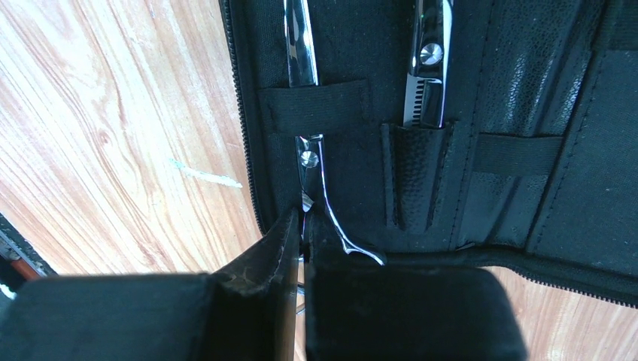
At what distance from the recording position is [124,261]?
0.583 feet

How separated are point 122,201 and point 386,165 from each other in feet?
0.415

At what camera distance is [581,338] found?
21.4 cm

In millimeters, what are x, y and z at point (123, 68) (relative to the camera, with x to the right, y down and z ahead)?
(-73, -42, 122)

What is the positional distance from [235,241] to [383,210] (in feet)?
0.256

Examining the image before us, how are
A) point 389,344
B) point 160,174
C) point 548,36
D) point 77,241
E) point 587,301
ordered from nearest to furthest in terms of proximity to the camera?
point 389,344 → point 548,36 → point 160,174 → point 77,241 → point 587,301

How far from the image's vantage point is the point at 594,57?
0.107 metres

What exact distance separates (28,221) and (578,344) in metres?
0.342

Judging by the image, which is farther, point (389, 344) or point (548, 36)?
point (548, 36)

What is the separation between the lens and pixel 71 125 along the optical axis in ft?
0.443

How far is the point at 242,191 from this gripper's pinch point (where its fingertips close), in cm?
3.1

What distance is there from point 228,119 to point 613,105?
5.57 inches

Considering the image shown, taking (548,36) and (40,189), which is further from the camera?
(40,189)

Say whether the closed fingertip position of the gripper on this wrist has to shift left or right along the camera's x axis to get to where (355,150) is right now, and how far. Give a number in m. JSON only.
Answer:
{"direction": "right", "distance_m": 0.022}

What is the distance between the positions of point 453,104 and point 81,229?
186 millimetres

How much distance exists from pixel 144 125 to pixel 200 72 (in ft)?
0.116

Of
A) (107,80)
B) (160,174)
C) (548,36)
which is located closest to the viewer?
(548,36)

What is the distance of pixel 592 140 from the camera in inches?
4.67

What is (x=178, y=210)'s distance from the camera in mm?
159

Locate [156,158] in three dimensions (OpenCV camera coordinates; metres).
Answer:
(-0.071, -0.009, 0.143)

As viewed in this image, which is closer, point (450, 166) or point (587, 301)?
point (450, 166)

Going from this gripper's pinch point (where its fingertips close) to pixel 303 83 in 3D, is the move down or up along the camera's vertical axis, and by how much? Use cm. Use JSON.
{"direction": "up", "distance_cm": 5.2}

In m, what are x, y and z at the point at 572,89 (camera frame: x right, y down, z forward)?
(0.091, -0.032, 0.114)

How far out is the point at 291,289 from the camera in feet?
0.136

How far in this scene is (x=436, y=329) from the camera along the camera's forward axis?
0.030 m

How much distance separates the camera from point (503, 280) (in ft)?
0.604

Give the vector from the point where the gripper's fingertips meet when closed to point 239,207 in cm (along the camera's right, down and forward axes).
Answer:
(-3.1, -0.4, 0.8)
